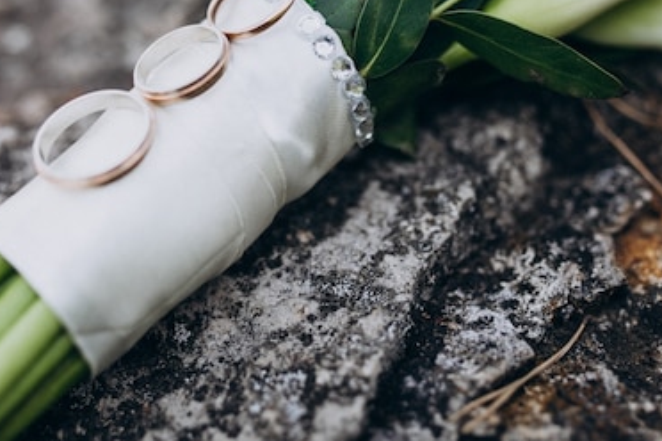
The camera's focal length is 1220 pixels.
**Question:** How far does the white satin ribbon wrap located at 177,194 extend at its longest?
**Answer:** 68 mm

**Question:** What is the length of the gold ring located at 89,137 at its widest or tallest, whichever is longer?
**Answer:** 23 mm

**Question:** Please check if the white satin ribbon wrap located at 177,194's width goes beyond 60 mm. Yes or no?
**Answer:** no

**Question:** Roughly how far is the white satin ribbon wrap located at 177,194 from the gold ring located at 89,137 in the actual scene?
**Answer:** 22 mm

